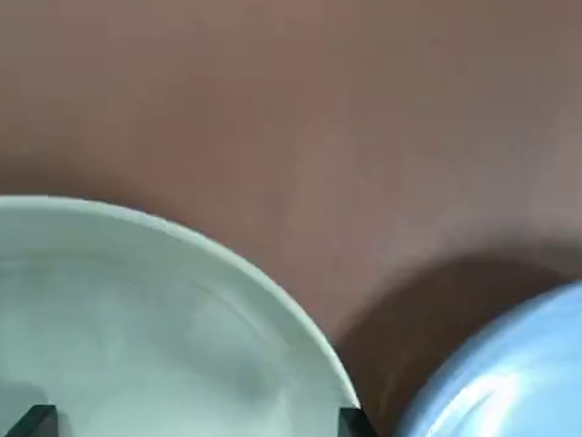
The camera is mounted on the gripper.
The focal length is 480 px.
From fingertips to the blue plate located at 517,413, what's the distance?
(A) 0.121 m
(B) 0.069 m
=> (A) 0.121 m
